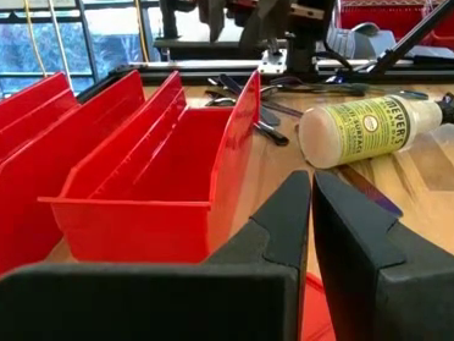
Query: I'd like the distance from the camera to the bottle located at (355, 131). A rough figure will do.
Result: 17 inches
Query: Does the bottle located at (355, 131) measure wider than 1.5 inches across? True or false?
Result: true
